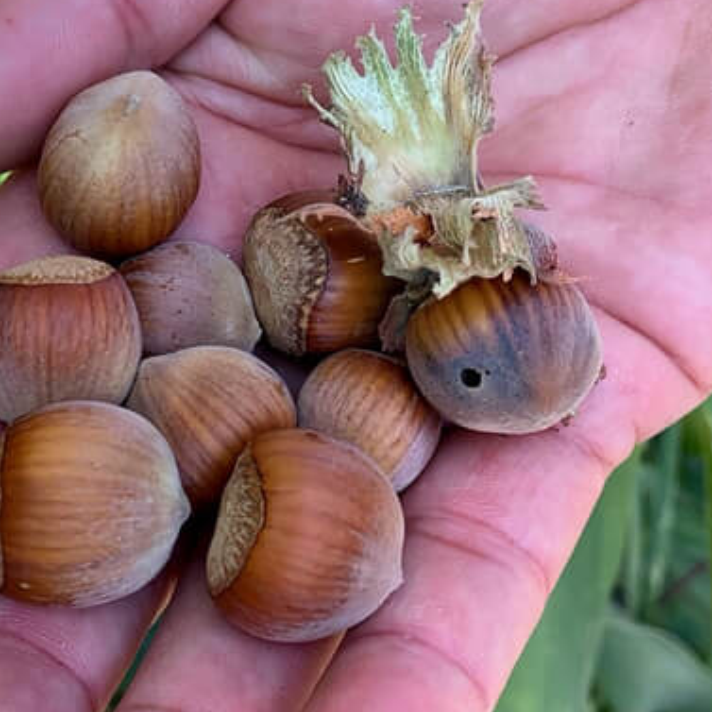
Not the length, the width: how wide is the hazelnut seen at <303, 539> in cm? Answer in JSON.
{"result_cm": 2.1}
